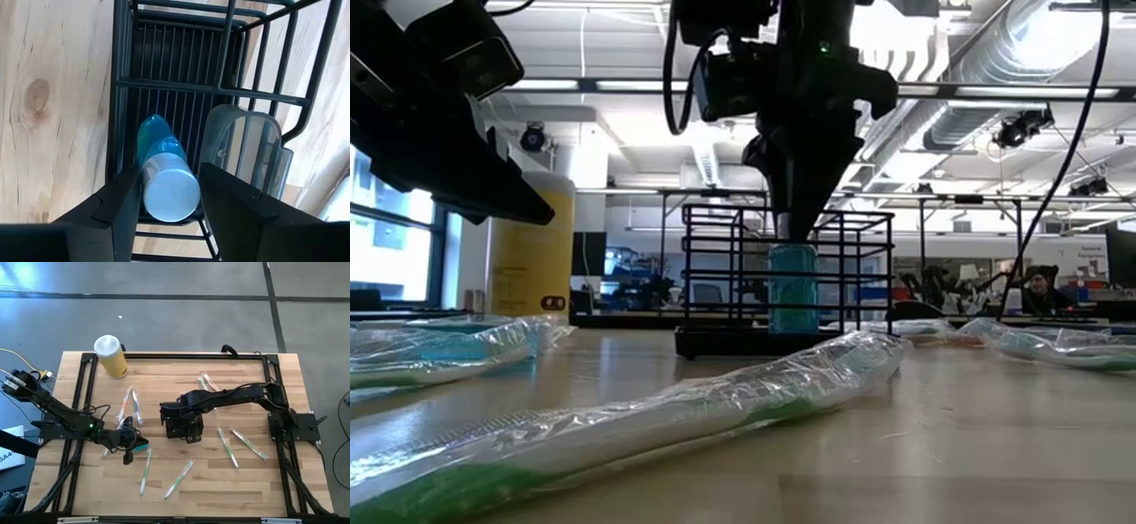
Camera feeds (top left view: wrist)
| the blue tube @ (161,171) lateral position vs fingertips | left 7 mm |
